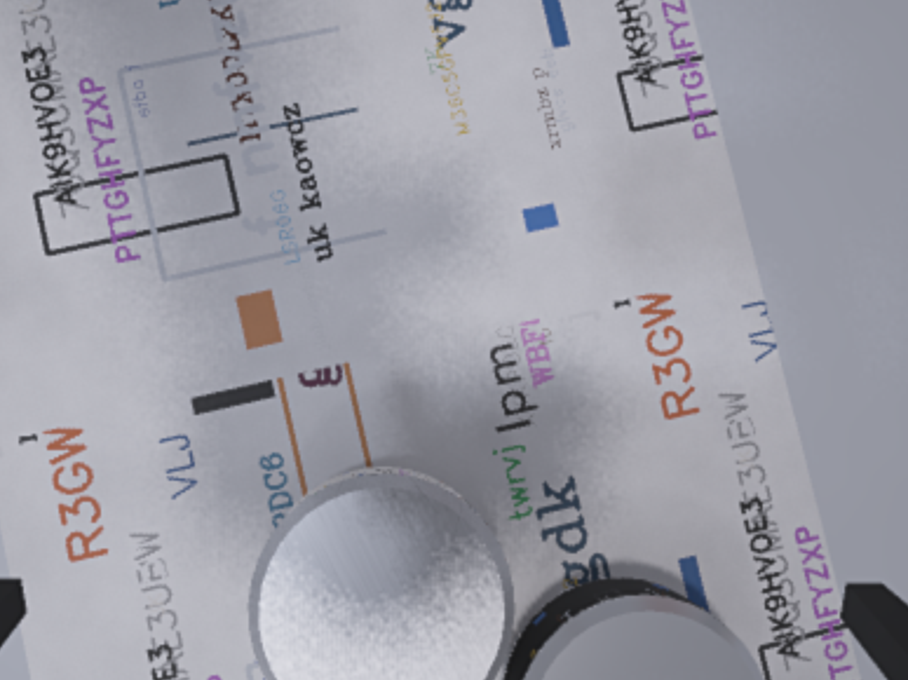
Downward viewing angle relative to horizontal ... 83 deg
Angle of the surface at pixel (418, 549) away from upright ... 90 deg
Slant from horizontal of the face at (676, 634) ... 0 deg
